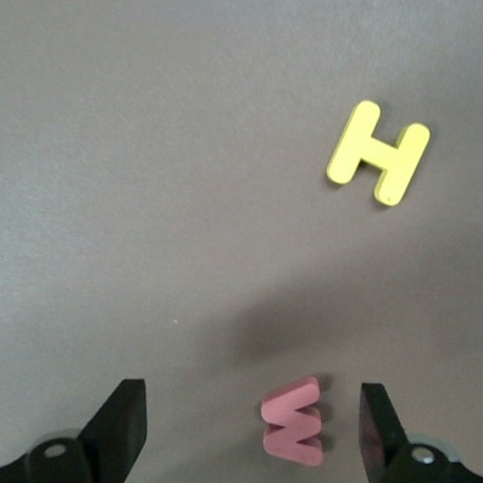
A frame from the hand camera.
(1) How far must I translate sideways so my jaws align with the small yellow foam letter? Give it in cm. Use signs: + is left.
Solution: -3.8
(2) How much more must the gripper move forward for its fingers to be level with the small yellow foam letter? Give it in cm.
Solution: 1.9
(3) Up-down offset from the TCP line to the small yellow foam letter, per the wrist camera? Give it in cm. Positive means up.
Solution: +9.4
